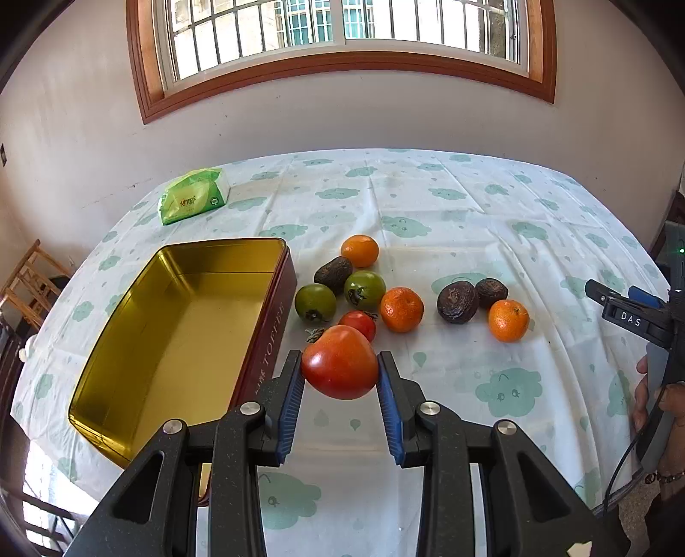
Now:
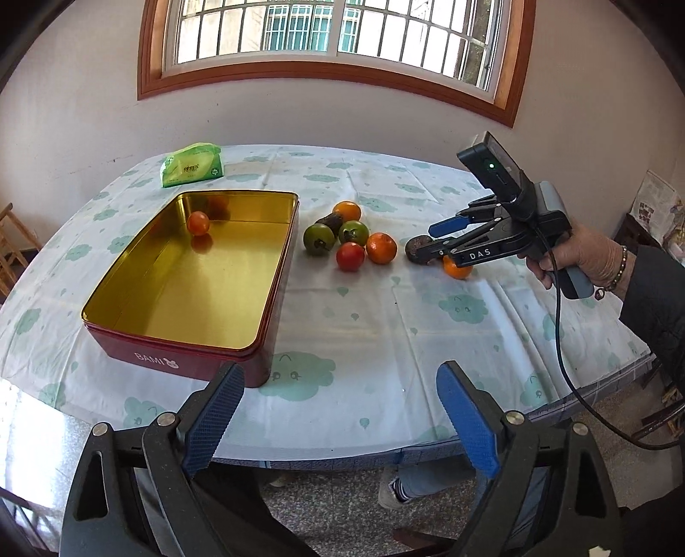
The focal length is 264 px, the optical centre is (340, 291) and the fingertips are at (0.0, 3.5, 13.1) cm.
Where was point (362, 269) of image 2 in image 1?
[375, 343]
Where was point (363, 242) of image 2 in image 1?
[375, 306]
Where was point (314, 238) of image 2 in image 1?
[306, 309]
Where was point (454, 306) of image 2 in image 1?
[497, 392]
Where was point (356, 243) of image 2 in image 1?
[363, 312]
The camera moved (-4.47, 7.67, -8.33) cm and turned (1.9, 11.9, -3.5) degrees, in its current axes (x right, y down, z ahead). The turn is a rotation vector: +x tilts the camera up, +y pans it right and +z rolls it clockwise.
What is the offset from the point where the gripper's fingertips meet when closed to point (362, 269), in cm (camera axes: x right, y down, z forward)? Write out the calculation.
In image 1: (375, 343)
Lens distortion: small
Without the rotation = (375, 343) rotated by (-1.9, -11.9, 3.5) degrees = (316, 352)
Disparity in y = 352 − 269 = 83 px
Pixels from centre = 352 − 291 = 61 px
Depth = (focal length × move down − pixels from centre × move ahead) / disparity = (264 × 7.67 − 61 × (-8.33)) / 83 = (2024.88 − (-508.13)) / 83 = 2533.01 / 83 = 30.5 cm
Right of the camera = (x − centre x) × depth / focal length = (362 − 340) × 30.5 / 264 = 2.5 cm
Down from the camera = (y − centre y) × depth / focal length = (269 − 291) × 30.5 / 264 = -2.5 cm
From the fingertips = (right, down, depth) − fingertips = (2.5, -2.5, 30.5) − (0.0, 3.5, 13.1) = (2.5, -6.0, 17.4) cm
Between the fingers? no
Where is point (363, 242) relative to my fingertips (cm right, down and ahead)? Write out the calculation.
In image 1: (375, 306)
Lens distortion: small
Without the rotation = (375, 306) rotated by (-1.9, -11.9, 3.5) degrees = (319, 315)
Disparity in y = 315 − 242 = 73 px
Pixels from centre = 315 − 291 = 24 px
Depth = (focal length × move down − pixels from centre × move ahead) / disparity = (264 × 7.67 − 24 × (-8.33)) / 73 = (2024.88 − (-199.92)) / 73 = 2224.8 / 73 = 30.5 cm
Right of the camera = (x − centre x) × depth / focal length = (363 − 340) × 30.5 / 264 = 2.7 cm
Down from the camera = (y − centre y) × depth / focal length = (242 − 291) × 30.5 / 264 = -5.7 cm
From the fingertips = (right, down, depth) − fingertips = (2.7, -5.7, 30.5) − (0.0, 3.5, 13.1) = (2.7, -9.2, 17.4) cm
Between the fingers? no
